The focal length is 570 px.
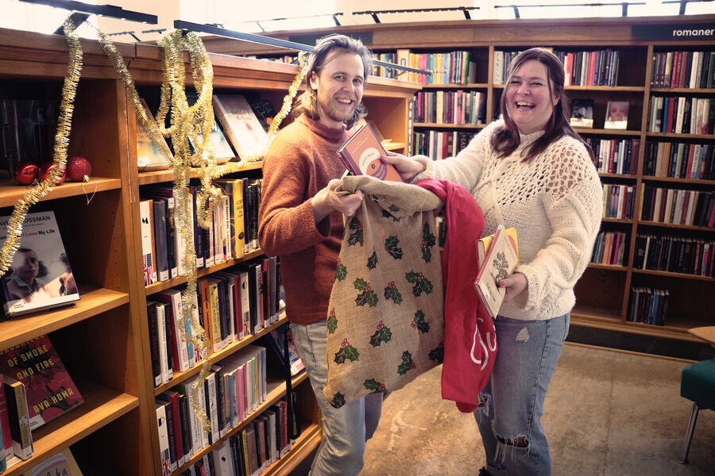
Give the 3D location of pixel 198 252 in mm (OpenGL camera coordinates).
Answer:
(-469, -43, -1669)

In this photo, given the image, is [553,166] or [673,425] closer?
[553,166]

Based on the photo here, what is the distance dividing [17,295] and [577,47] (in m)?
3.49

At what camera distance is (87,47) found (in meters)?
1.18

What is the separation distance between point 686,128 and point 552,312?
243 centimetres

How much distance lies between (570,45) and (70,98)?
318 centimetres

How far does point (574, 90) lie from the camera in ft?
12.2

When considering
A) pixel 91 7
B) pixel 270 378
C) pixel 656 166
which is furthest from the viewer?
pixel 656 166

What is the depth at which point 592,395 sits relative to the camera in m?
3.00

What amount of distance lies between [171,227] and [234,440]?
2.82 feet

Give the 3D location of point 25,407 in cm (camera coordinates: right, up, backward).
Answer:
(-73, -37, -125)

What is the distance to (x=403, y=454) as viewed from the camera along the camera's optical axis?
2455 mm

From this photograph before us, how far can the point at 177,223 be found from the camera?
59.8 inches

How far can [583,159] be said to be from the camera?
1.53 m

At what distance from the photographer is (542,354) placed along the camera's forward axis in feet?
5.29

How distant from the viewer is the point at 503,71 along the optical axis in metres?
3.68

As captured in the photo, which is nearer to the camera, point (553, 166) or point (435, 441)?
point (553, 166)

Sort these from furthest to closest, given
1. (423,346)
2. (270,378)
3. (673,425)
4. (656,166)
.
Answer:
(656,166) > (673,425) > (270,378) > (423,346)

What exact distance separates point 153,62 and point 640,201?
311cm

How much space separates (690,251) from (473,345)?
2659 mm

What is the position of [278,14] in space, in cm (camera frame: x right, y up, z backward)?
(-69, 194, -491)

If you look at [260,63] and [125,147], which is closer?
[125,147]

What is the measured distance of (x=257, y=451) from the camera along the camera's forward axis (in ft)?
6.82
